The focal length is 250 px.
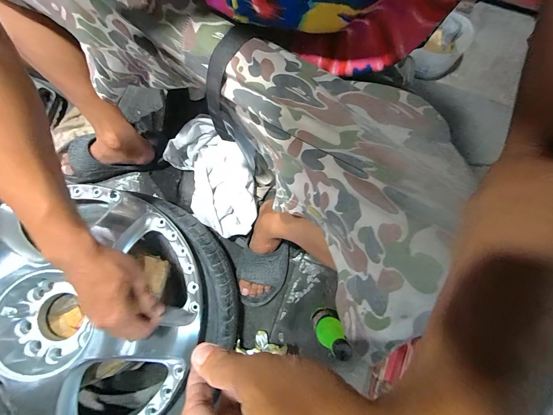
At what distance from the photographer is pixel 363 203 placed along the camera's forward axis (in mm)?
220

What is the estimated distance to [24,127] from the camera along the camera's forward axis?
0.783ft

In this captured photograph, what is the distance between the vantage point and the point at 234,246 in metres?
0.63

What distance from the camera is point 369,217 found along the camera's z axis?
21.7 cm

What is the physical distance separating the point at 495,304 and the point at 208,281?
438 millimetres

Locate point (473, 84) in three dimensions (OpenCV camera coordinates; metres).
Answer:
(0.611, -0.382, 0.780)

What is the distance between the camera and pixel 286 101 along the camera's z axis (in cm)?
23.4

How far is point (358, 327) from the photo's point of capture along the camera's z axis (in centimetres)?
21.2

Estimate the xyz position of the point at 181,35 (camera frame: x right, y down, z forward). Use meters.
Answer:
(-0.106, -0.192, 0.281)

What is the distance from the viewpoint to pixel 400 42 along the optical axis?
22.2cm

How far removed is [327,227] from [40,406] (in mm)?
465

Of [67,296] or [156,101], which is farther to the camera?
[156,101]

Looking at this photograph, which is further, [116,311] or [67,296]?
[67,296]

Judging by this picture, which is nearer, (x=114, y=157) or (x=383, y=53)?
(x=383, y=53)

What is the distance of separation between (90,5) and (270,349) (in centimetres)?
65.5

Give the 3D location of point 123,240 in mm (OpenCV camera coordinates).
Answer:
(-248, 54, 408)

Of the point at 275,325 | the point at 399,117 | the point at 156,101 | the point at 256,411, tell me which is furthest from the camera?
the point at 156,101

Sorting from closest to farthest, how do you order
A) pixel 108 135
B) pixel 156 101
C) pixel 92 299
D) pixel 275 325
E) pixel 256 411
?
pixel 256 411 < pixel 92 299 < pixel 108 135 < pixel 275 325 < pixel 156 101

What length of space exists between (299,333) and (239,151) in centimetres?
44.9

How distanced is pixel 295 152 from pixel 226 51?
126 millimetres

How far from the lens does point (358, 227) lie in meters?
0.23

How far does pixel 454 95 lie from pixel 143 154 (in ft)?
3.10

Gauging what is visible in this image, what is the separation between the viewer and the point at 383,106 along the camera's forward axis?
0.24m
